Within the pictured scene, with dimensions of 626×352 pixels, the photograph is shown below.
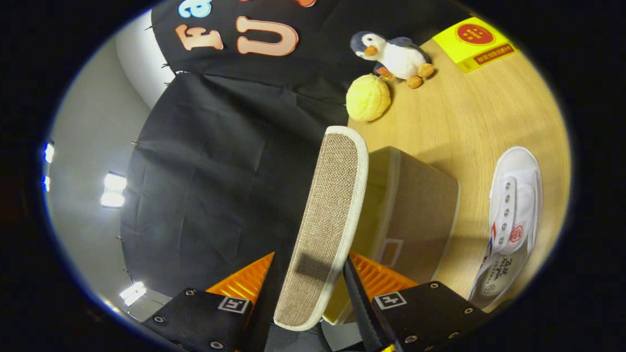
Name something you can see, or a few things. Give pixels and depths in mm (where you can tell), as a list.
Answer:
- storage box [407,211]: 173 mm
- yellow ball [368,99]: 446 mm
- wooden table [462,122]
- white shoe [509,222]
- yellow packet [473,42]
- plush penguin [393,56]: 316 mm

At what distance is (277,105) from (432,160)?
2.949 ft

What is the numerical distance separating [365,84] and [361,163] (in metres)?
0.451

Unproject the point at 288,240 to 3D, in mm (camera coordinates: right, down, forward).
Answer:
(-132, 412, 940)

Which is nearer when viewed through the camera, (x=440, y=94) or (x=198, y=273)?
(x=440, y=94)

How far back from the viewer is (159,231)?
717 mm

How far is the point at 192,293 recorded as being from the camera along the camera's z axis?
0.188 feet

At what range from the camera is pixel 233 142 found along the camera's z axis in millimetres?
919

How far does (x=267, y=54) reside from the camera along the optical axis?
678mm

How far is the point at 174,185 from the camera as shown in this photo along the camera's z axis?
31.04 inches

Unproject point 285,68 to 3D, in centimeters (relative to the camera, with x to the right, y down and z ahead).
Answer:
(-14.2, -65.1, 79.1)

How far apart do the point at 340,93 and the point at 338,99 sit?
4.1 cm

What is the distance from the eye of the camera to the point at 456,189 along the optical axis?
0.218 m

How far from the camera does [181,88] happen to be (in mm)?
846

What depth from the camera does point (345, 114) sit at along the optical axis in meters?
1.002

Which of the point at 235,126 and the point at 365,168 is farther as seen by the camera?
the point at 235,126

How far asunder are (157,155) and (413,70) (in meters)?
1.257

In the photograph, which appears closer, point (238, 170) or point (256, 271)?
point (256, 271)
